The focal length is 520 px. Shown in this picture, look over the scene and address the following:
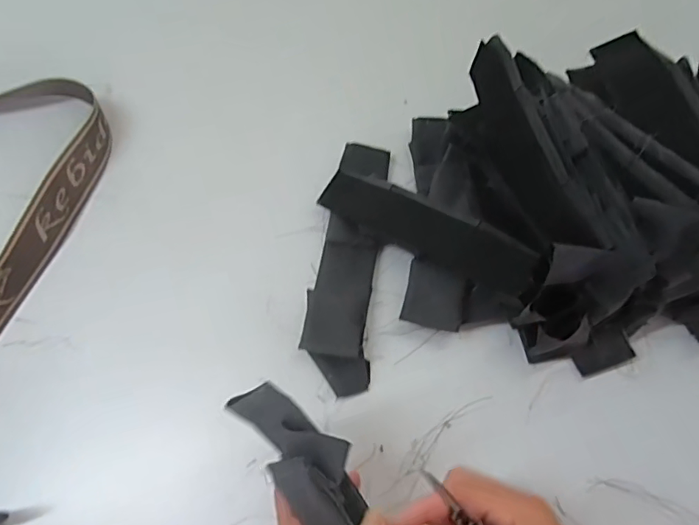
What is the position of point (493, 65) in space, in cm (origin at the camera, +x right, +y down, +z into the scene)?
(11.2, -15.2, 40.1)

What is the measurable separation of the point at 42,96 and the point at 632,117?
52.6 centimetres

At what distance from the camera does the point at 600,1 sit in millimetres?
821

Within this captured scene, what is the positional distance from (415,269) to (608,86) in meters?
0.214

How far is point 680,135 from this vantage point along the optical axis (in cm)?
37.2

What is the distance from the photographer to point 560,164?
0.358 metres

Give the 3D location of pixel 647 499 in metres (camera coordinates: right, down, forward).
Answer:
(0.211, 0.167, 0.365)

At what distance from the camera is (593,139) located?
368mm

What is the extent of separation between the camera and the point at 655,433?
0.385 meters

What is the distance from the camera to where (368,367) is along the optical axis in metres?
0.402

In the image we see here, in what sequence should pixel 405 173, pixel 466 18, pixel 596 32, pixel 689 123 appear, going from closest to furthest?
1. pixel 689 123
2. pixel 405 173
3. pixel 596 32
4. pixel 466 18

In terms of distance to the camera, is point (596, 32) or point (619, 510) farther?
point (596, 32)

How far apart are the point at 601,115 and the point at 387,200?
0.572ft

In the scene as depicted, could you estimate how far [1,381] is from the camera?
1.337 ft

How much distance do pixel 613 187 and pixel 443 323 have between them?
0.151 metres

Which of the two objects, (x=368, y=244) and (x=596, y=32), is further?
(x=596, y=32)

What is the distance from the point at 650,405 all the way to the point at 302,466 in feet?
0.906

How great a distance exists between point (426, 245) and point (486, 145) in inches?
3.69

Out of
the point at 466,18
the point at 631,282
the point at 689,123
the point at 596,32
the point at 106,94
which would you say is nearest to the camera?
the point at 631,282

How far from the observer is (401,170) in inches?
18.90

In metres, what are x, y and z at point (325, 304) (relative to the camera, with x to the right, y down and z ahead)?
(-0.019, 0.033, 0.403)

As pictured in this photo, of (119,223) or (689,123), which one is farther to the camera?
(119,223)

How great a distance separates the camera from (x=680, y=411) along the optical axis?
38.7 cm
